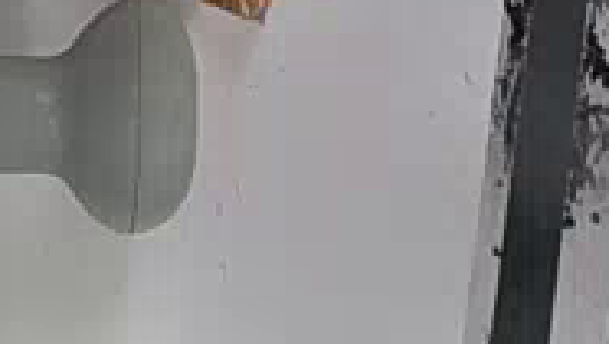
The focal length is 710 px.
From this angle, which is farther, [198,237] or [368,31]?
[368,31]

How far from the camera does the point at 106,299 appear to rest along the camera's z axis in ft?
0.985

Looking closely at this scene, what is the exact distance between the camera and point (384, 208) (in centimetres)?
43.1

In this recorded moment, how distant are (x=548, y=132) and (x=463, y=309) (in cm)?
178.8

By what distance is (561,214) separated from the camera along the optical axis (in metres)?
2.247

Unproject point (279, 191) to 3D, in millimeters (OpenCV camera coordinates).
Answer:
(-14, 10, 369)

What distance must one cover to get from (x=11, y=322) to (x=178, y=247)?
82mm

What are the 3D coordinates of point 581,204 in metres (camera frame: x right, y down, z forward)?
(0.836, 0.093, 2.337)

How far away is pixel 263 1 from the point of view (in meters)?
0.306

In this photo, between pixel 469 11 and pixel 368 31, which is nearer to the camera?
pixel 368 31

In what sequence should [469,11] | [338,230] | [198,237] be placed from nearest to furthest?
[198,237]
[338,230]
[469,11]

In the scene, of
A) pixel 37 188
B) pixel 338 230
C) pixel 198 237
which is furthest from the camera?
pixel 338 230

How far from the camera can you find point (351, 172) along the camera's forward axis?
1.339ft

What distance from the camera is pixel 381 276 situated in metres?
0.434

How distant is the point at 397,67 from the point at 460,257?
13.9cm

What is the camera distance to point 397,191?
43.9cm

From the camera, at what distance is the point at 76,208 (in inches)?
11.29

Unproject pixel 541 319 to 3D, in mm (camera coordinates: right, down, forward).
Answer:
(667, 417, 2198)

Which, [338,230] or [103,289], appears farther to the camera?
[338,230]

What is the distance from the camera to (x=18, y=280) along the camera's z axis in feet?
0.888

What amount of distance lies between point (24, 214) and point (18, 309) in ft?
0.122

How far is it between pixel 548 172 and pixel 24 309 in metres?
2.071

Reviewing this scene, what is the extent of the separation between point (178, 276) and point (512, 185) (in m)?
1.825
